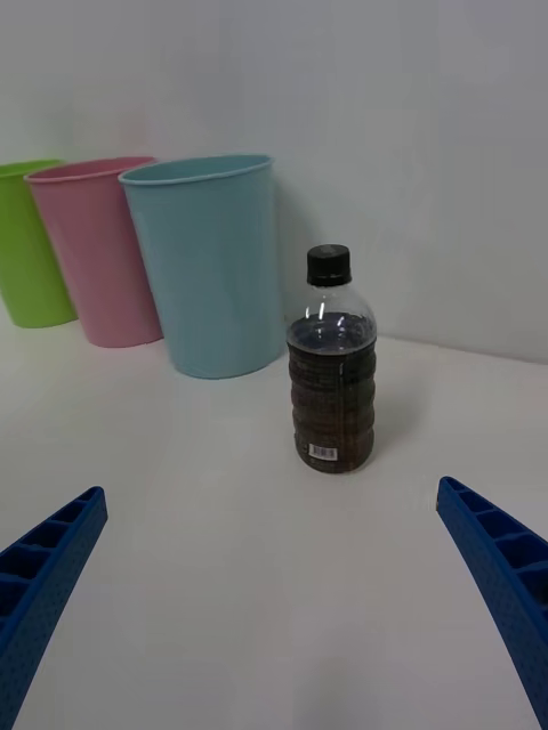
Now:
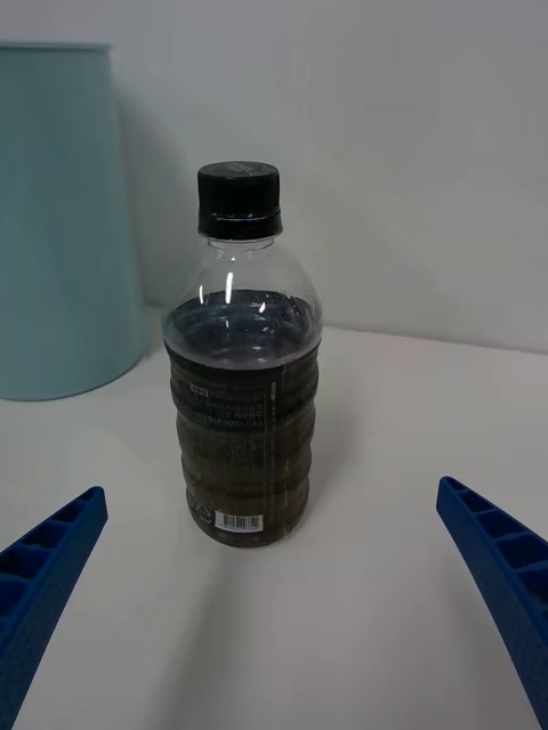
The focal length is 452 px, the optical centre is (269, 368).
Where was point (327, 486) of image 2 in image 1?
[388, 447]
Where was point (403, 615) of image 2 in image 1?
[417, 521]
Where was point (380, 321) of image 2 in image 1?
[462, 340]
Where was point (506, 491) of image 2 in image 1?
[523, 467]
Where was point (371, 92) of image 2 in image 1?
[452, 173]
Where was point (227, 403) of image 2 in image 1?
[316, 373]
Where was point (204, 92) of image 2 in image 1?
[334, 176]
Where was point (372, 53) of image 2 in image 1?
[452, 147]
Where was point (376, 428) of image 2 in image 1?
[436, 416]
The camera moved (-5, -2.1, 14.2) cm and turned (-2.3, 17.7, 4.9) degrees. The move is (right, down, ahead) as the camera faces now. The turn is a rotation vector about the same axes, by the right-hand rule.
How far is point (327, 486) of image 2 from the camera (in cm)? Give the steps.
In image 1: (388, 447)
Lens distortion: small
Without the rotation = (388, 447) rotated by (2.3, -17.7, -4.9) degrees = (251, 422)
Shift in x = 251 − 327 = -76 px
Pixels from centre = 251 − 269 = -18 px
Depth = (focal length × move right − pixels from centre × move ahead) / shift = (452 × (-5) − (-18) × 14.2) / (-76) = (-2260 − (-255.6)) / (-76) = -2004.4 / (-76) = 26.4 cm
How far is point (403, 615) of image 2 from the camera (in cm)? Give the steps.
In image 1: (417, 521)
Lens distortion: small
Without the rotation = (417, 521) rotated by (2.3, -17.7, -4.9) degrees = (282, 487)
Shift in y = 487 − 615 = -128 px
Pixels from centre = 487 − 368 = 119 px
Depth = (focal length × move down − pixels from centre × move ahead) / shift = (452 × (-2.1) − 119 × 14.2) / (-128) = (-949.2 − 1689.8) / (-128) = -2639 / (-128) = 20.6 cm
